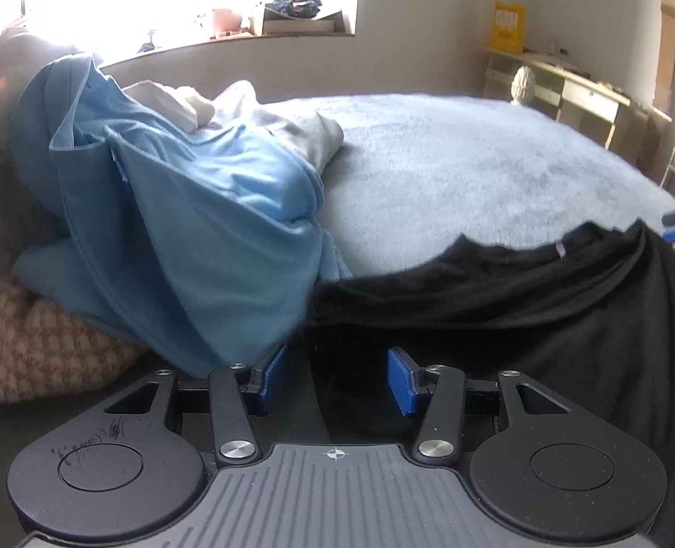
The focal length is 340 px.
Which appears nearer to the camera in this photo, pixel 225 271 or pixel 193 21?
pixel 225 271

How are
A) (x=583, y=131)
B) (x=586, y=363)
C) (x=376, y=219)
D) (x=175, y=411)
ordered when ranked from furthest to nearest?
1. (x=583, y=131)
2. (x=376, y=219)
3. (x=586, y=363)
4. (x=175, y=411)

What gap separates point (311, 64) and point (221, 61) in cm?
34.7

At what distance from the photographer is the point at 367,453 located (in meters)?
0.061

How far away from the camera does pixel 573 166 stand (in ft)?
1.482

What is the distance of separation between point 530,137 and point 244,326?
0.642 meters

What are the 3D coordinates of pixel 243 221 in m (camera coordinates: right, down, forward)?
(-0.050, -0.028, 0.171)

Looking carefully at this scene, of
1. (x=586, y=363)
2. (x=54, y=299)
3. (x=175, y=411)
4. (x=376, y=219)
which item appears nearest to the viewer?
(x=175, y=411)

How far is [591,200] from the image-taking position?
360 millimetres

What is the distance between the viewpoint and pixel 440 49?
1.203 m

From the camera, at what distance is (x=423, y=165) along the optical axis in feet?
1.251

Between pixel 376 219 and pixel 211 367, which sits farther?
pixel 376 219

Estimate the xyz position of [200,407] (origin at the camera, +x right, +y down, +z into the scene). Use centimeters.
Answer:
(-4.1, 4.0, 8.9)

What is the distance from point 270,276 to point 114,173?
3.86 inches

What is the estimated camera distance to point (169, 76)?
0.935 metres

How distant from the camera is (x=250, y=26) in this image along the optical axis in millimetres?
1100

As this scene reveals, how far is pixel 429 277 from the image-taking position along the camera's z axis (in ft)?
0.720

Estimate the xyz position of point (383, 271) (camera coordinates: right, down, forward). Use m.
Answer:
(0.032, -0.001, 0.231)

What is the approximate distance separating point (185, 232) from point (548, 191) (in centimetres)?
41.4

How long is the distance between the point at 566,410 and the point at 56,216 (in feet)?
0.781

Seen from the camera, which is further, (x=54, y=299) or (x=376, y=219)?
(x=376, y=219)

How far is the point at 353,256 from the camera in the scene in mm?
244

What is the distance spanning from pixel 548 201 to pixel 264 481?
16.30 inches
